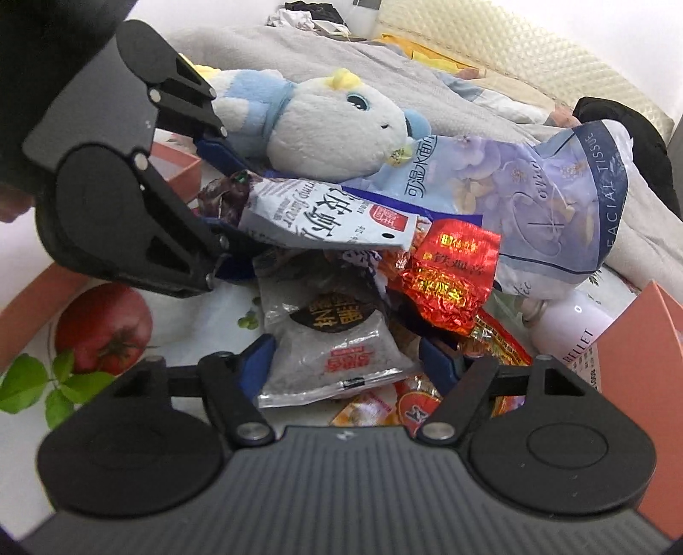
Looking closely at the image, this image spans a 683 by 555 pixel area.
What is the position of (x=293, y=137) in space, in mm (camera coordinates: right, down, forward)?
(-45, -106, 247)

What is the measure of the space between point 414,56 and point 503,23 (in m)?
0.60

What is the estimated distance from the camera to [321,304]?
15.2cm

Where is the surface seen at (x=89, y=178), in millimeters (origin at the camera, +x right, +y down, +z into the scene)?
(-86, -29, 77)

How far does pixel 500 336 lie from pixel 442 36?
5.560 ft

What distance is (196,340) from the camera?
0.533 ft

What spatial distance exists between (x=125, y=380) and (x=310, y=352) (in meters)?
0.07

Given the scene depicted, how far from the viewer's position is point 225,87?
0.785 feet

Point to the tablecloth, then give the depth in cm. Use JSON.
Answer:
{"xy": [101, 328], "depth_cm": 14.3}

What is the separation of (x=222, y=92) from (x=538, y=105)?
2.706 ft

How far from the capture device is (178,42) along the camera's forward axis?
433mm

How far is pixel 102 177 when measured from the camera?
3.27 inches

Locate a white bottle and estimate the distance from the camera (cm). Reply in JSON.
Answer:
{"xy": [573, 324], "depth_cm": 18.8}

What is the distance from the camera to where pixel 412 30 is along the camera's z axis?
1.33 meters

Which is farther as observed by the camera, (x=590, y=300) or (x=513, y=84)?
(x=513, y=84)

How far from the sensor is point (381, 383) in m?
0.13

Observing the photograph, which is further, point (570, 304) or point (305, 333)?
point (570, 304)

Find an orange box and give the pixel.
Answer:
[639, 366]

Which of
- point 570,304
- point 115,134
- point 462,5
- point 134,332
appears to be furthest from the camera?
point 462,5

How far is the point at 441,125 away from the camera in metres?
0.34
